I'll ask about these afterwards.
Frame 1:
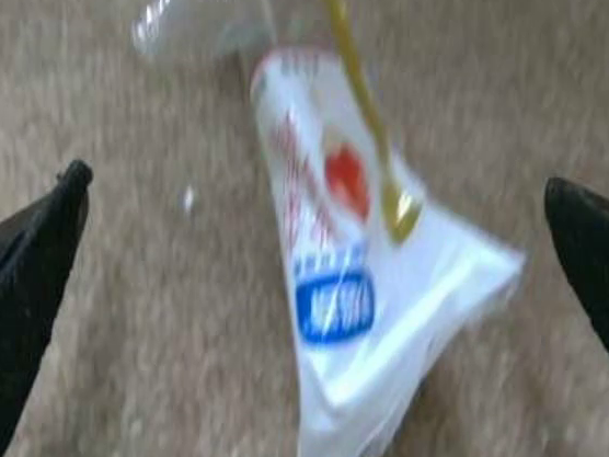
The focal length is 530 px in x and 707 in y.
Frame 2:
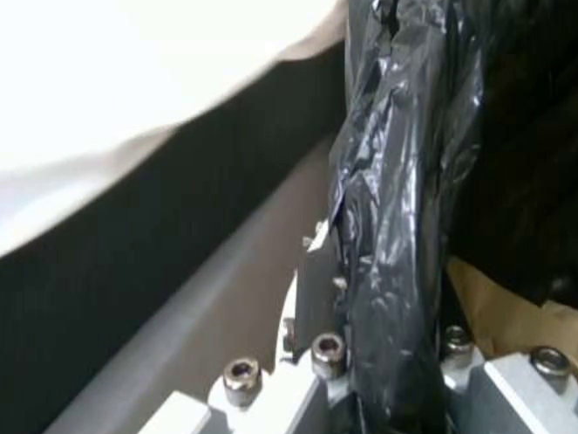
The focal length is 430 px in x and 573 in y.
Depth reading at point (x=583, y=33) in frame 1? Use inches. It's roughly 8.8 inches from the lens.
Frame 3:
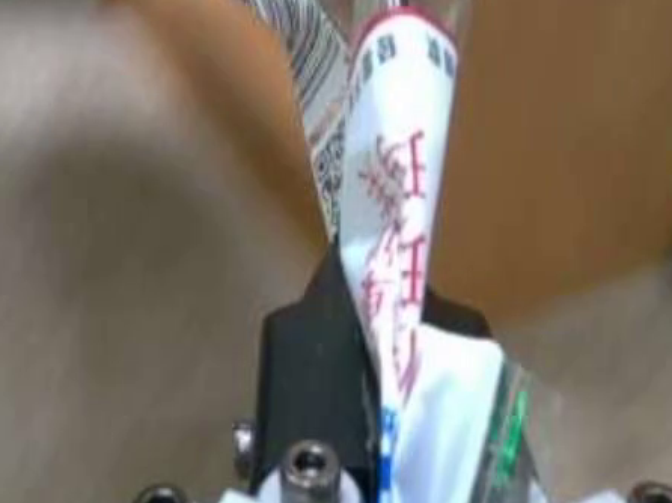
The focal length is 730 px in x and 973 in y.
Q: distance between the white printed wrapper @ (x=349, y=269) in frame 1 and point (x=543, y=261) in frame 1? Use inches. Estimated: 3.6 inches.
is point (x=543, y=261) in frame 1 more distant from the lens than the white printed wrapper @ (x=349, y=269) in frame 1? Yep.
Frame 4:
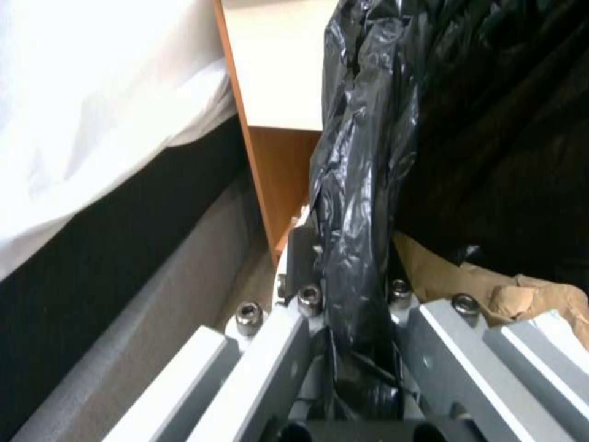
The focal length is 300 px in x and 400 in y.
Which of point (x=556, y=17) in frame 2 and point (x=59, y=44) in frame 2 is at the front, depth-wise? I'd say point (x=556, y=17) in frame 2.
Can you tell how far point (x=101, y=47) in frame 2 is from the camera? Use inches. 12.1 inches.
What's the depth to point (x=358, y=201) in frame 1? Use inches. Maybe 4.6 inches.
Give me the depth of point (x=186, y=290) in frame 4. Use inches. It's 19.7 inches away.
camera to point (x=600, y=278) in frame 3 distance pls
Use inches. The camera is 20.2 inches from point (x=600, y=278) in frame 3.
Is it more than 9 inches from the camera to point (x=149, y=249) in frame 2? Yep.
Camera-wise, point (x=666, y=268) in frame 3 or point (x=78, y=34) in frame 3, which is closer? Point (x=666, y=268) in frame 3.
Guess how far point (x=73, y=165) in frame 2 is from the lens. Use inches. Roughly 11.8 inches from the viewpoint.
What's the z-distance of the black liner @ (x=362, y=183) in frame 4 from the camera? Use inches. Estimated at 3.2 inches.
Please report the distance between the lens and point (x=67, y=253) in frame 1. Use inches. Looks like 4.3 inches.
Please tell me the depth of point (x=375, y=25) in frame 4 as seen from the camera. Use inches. Somewhere near 3.9 inches.
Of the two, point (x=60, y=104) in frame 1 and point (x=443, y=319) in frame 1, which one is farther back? The farther one is point (x=60, y=104) in frame 1.
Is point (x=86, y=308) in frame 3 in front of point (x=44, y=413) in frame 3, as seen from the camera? Nope.
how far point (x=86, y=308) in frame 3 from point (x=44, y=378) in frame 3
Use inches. I get 2.0 inches.
